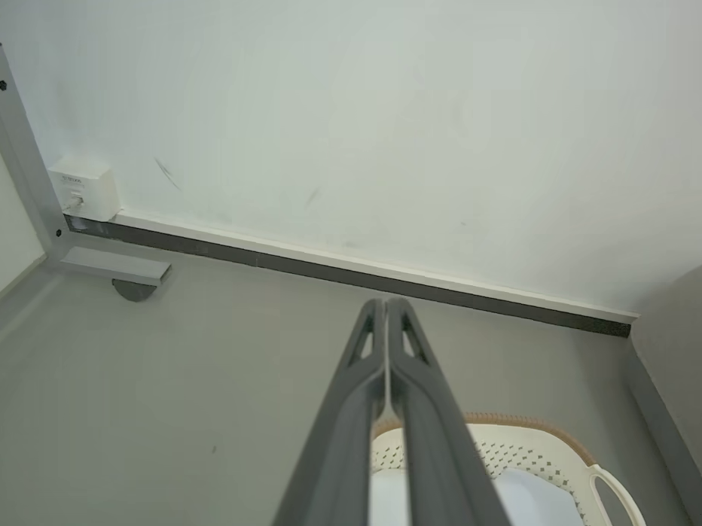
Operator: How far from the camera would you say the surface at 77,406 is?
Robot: 51.2 centimeters
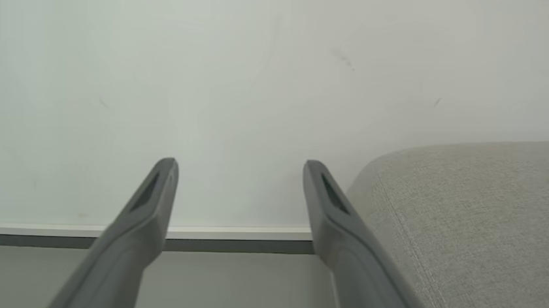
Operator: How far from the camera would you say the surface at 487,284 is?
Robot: 26.0 centimeters
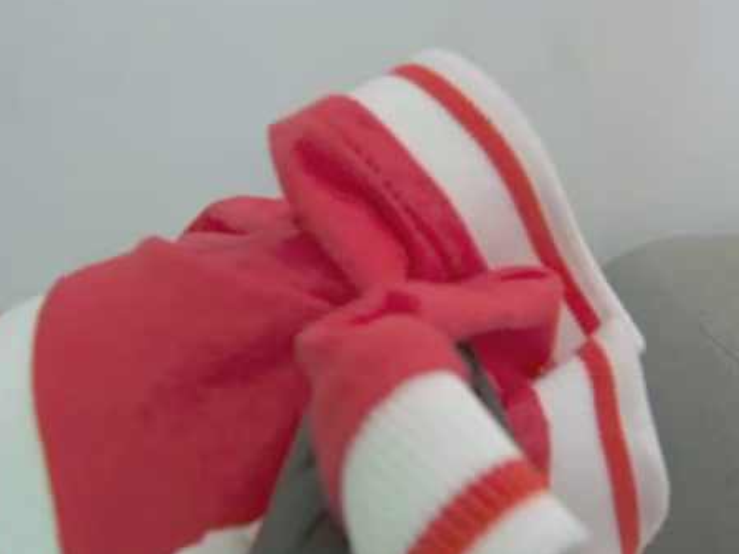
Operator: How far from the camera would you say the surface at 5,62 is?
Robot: 51.1 centimeters
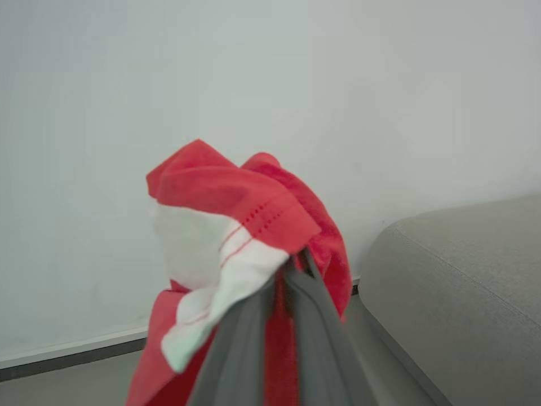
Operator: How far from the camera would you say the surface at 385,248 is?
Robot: 63.9 centimeters
